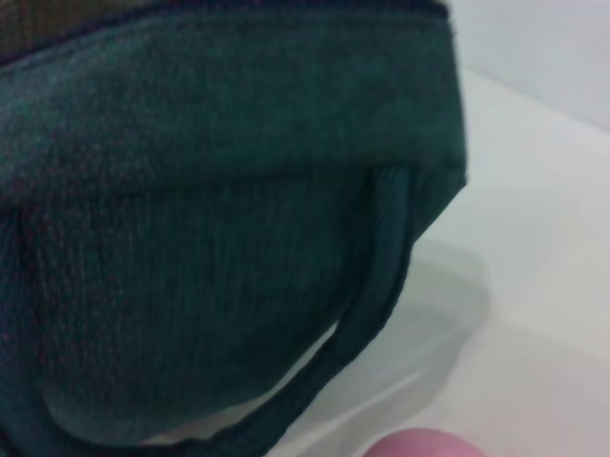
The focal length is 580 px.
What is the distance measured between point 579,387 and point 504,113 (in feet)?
0.838

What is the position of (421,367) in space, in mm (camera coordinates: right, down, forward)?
(52, 65, 274)

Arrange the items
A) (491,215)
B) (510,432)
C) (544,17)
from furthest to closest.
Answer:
(544,17), (491,215), (510,432)

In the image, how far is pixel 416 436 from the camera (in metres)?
0.244

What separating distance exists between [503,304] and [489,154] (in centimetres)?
14.6

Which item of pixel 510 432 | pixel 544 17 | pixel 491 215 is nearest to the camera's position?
pixel 510 432

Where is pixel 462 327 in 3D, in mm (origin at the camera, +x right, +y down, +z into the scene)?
(76, 49, 291)

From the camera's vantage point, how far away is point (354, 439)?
24.8cm

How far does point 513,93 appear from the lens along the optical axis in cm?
47.9

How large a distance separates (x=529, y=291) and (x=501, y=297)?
0.015 m

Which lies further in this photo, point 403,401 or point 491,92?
point 491,92

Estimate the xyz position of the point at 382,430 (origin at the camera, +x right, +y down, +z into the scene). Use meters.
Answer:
(0.031, 0.086, 0.250)

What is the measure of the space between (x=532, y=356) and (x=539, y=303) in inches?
1.43

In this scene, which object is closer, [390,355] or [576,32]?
[390,355]

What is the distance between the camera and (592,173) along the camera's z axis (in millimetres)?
387

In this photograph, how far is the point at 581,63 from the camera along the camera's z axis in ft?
1.389

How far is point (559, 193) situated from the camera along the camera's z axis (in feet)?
1.221

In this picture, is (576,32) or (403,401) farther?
(576,32)

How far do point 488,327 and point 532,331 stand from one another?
0.021 m

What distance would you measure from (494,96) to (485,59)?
0.129 feet

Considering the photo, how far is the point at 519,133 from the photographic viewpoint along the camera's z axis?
1.415 ft

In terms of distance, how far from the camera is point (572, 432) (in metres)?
0.244

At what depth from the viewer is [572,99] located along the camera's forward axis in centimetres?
44.1
